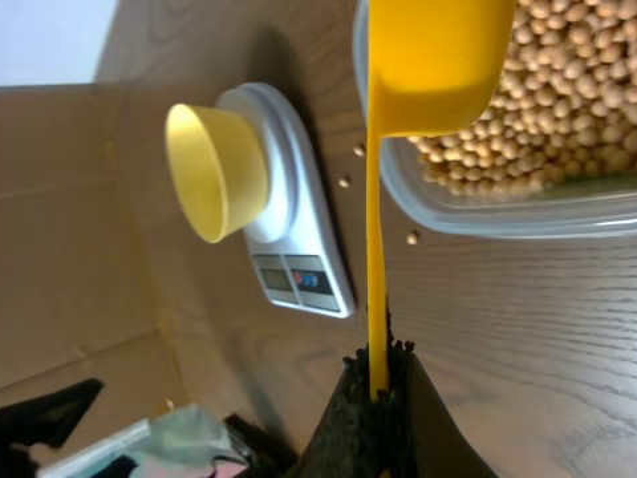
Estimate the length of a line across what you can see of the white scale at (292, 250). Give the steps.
Physical span ≈ 21.4 cm
Edges: (249, 84), (310, 311)
Span in pixels = √((310 - 249)² + (311 - 84)²) = 235 px
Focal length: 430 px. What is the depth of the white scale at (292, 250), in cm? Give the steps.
Depth = focal length · physical span / span in pixels = 430 · 21.4 / 235 = 39.2 cm
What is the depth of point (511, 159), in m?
0.182
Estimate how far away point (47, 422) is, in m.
0.389
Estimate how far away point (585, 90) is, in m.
0.156
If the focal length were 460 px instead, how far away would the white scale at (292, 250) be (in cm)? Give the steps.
Depth = focal length · physical span / span in pixels = 460 · 21.4 / 235 = 41.9 cm
